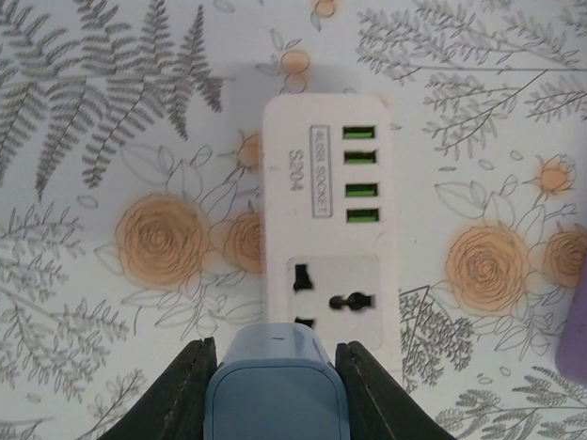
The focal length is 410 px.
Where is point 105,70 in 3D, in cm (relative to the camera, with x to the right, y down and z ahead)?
(-8.3, -6.6, 17.3)

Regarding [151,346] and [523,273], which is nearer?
[151,346]

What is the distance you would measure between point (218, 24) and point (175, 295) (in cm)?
12.2

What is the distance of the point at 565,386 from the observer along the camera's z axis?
0.632 ft

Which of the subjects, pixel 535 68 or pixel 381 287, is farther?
pixel 535 68

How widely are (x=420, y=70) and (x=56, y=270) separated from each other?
0.185 m

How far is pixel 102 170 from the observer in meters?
0.170

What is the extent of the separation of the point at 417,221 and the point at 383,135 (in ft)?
0.165

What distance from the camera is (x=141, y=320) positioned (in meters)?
0.170

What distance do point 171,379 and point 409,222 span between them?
140mm

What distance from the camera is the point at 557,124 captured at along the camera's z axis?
0.651 ft

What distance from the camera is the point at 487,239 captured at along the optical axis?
0.191 metres

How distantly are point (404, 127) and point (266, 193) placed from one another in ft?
0.261

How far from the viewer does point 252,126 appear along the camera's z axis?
0.180 meters

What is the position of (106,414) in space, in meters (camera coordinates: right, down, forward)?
(-0.079, 0.082, 0.166)

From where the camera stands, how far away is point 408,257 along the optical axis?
0.610 ft

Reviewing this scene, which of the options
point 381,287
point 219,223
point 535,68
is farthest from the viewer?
point 535,68

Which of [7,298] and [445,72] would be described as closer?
[7,298]

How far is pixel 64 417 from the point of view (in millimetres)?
164

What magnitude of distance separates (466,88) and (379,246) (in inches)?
3.75

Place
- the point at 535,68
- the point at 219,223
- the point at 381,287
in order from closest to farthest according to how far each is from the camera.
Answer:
1. the point at 381,287
2. the point at 219,223
3. the point at 535,68

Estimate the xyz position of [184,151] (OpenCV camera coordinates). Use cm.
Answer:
(-4.8, -3.0, 17.5)

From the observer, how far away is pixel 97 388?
0.166 meters
